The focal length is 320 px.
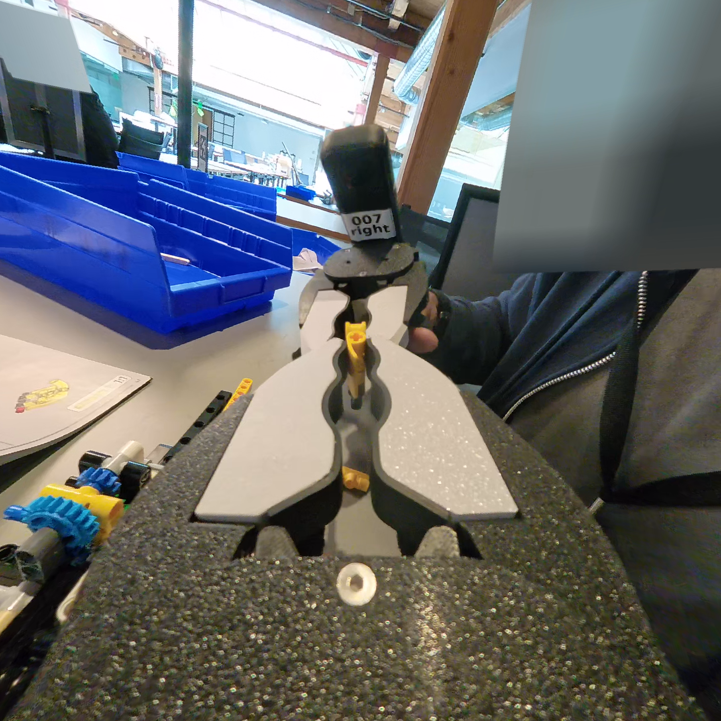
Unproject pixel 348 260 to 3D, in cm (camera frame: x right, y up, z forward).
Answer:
(-1.0, 8.0, 26.0)

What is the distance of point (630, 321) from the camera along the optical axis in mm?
224

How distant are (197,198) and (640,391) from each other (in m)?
0.552

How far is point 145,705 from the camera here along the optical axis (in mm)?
38

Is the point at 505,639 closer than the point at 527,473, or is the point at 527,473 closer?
the point at 505,639

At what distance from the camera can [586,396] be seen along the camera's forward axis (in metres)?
0.243

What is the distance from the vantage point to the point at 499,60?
363.4cm

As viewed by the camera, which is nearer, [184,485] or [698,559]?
[184,485]

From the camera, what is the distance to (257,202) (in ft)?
2.570

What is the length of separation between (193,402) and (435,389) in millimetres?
214

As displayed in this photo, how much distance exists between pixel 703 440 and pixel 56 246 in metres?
0.525

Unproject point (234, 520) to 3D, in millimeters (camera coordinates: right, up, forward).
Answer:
(-25, -31, 62)

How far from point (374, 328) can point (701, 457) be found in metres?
0.191

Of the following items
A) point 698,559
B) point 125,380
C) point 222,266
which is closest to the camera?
point 698,559

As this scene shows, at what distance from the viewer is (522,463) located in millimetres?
73

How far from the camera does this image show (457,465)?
7.3cm

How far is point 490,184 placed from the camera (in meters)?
4.553

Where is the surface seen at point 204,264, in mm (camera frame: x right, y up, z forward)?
(-241, 148, 499)

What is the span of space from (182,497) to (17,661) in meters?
0.081

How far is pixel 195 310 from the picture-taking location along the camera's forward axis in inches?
12.56

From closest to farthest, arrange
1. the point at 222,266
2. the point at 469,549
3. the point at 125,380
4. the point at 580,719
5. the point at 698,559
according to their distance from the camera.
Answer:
the point at 580,719 < the point at 469,549 < the point at 698,559 < the point at 125,380 < the point at 222,266

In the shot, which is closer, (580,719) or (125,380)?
(580,719)

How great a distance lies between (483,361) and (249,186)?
2.369ft
